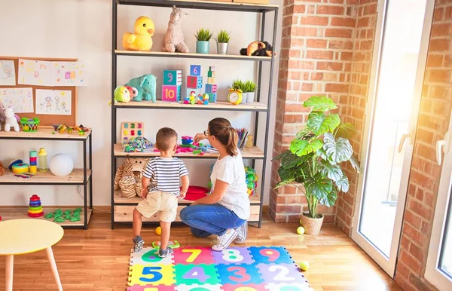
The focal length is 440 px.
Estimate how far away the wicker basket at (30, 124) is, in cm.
326.0
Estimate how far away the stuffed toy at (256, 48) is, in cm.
335.2
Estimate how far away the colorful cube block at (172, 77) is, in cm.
343.8
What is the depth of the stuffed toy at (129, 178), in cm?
349.0
